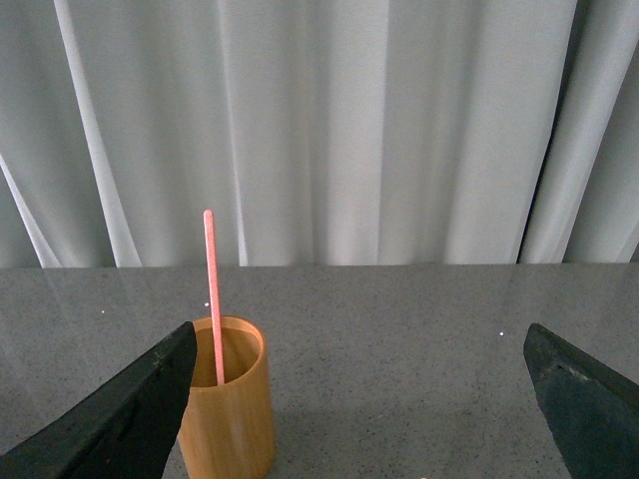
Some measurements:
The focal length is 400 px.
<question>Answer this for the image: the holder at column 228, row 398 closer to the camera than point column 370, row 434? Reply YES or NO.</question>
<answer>YES.</answer>
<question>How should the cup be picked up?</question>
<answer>Keep it upright, gripping its sides.</answer>
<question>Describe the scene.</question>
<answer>An orange-brown cup with a thin pink stick in it stands on a dark grey speckled surface, left of centre. Pale grey curtains hang behind it, and two dark gripper fingers reach in from the lower left and right. A tiny bit of something light orange shows at the bottom edge.</answer>
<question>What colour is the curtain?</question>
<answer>The curtain is light grey.</answer>
